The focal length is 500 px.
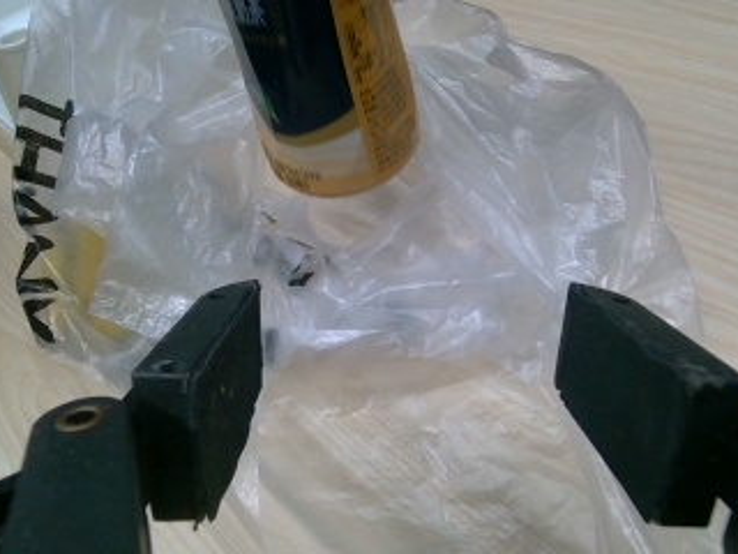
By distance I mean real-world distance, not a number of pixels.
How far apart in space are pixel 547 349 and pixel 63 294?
184mm

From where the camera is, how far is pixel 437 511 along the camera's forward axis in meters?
0.17

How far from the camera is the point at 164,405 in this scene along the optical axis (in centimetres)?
6.6

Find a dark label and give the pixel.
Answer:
(305, 70)

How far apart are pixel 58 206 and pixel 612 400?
0.20 metres

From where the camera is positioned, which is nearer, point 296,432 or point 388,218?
point 296,432

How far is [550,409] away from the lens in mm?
182

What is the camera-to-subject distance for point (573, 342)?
3.70 inches

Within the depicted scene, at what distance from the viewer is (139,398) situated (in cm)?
6.7

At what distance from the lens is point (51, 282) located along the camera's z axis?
0.19 meters

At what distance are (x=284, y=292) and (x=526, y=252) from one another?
100 mm

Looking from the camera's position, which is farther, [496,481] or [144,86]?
[144,86]

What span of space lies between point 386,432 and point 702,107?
0.24m

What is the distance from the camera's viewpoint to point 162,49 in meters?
0.22

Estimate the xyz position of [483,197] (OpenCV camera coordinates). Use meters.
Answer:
(0.048, -0.034, 0.213)

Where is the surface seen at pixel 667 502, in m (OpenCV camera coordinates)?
(0.042, 0.032, 0.072)

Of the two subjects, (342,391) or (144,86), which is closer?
(342,391)

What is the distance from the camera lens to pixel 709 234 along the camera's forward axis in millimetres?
221
